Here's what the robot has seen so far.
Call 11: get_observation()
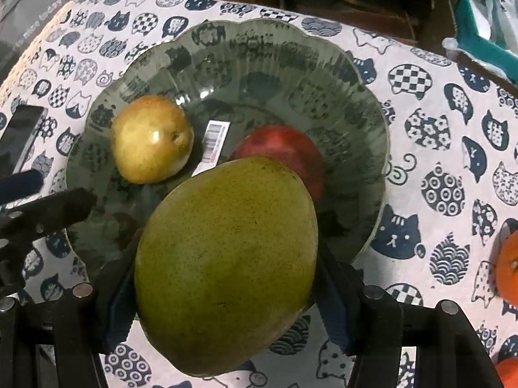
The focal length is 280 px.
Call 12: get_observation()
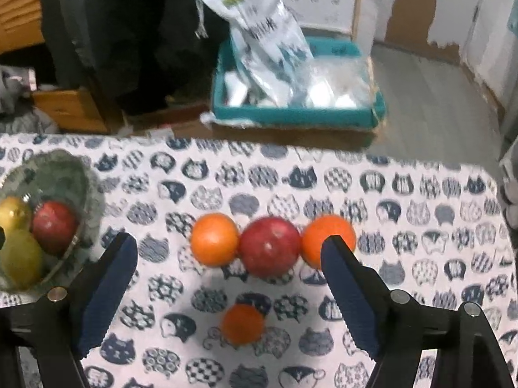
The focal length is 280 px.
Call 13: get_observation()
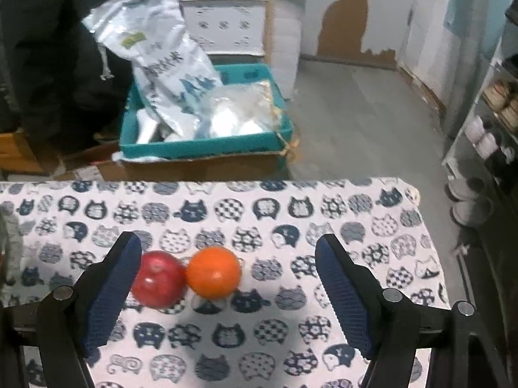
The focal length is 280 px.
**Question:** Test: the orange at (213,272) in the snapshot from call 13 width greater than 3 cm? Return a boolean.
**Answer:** true

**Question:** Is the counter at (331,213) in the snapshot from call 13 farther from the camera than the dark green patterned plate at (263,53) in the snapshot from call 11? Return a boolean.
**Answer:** true

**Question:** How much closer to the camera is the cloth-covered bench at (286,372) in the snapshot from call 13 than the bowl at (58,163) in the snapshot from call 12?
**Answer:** 17.9 cm

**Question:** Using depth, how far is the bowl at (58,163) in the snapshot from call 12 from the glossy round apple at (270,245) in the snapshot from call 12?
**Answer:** 38.6 cm

